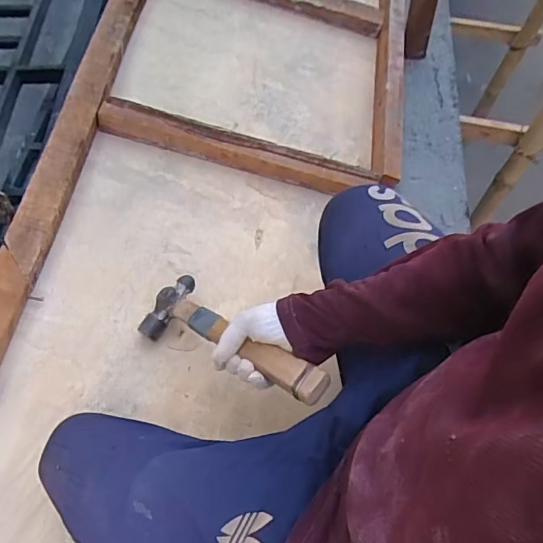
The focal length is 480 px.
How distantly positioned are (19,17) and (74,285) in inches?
29.56

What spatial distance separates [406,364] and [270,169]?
1.670ft

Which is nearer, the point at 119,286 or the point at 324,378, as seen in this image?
the point at 324,378

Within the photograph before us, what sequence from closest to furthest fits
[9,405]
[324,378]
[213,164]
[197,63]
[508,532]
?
[508,532] < [324,378] < [9,405] < [213,164] < [197,63]

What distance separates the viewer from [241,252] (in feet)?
2.66

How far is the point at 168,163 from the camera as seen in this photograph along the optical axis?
848 millimetres

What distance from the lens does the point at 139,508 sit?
40.5 cm

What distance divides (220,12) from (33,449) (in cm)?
96.0

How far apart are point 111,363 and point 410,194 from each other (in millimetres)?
666

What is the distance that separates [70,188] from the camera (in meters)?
0.75

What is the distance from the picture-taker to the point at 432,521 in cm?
21.5

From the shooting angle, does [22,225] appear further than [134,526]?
Yes

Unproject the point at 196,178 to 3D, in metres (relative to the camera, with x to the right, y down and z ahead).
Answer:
(-0.135, -0.159, 0.859)

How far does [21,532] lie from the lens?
50.4 cm

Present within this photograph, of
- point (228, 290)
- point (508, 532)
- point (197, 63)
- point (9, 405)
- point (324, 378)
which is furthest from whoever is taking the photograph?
point (197, 63)

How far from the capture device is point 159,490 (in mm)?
416

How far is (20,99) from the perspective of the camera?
0.98 metres

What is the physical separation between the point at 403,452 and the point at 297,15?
1.09m

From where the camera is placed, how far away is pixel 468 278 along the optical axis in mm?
445

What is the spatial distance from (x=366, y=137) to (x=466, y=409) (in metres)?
0.82

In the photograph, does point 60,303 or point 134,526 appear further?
point 60,303

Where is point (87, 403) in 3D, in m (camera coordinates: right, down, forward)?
(-0.249, 0.178, 0.606)

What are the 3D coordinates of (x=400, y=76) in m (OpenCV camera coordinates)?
(0.251, -0.379, 1.046)
